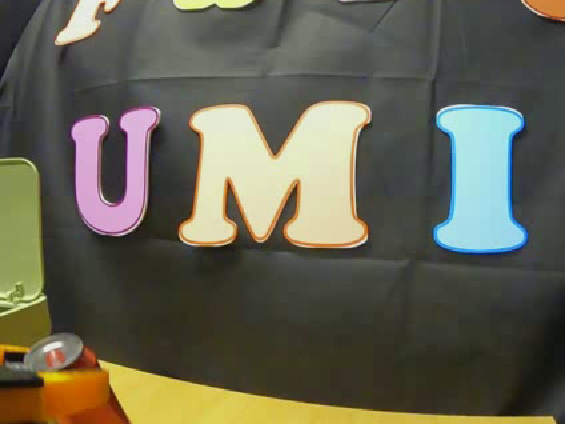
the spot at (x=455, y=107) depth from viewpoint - 72 cm
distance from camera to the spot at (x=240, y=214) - 83 cm
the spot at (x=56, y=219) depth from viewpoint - 99 cm
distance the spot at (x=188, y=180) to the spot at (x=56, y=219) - 42 cm
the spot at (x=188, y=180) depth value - 87 cm
